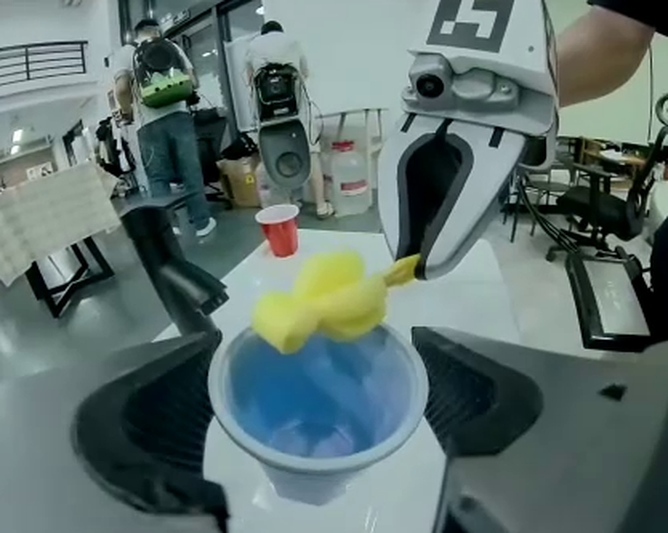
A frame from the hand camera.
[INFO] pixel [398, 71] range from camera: 1.74 m
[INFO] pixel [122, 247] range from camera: 1.69 m
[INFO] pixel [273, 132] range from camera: 1.29 m
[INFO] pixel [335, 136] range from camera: 1.87 m
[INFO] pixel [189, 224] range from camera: 1.97 m
